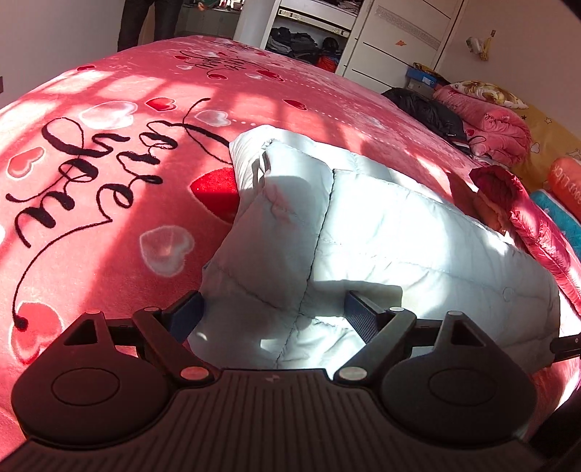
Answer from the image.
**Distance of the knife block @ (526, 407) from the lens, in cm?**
Can't see any knife block.

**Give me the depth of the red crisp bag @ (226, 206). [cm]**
Not in this picture.

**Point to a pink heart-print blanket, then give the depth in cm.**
(108, 181), 21.8 centimetres

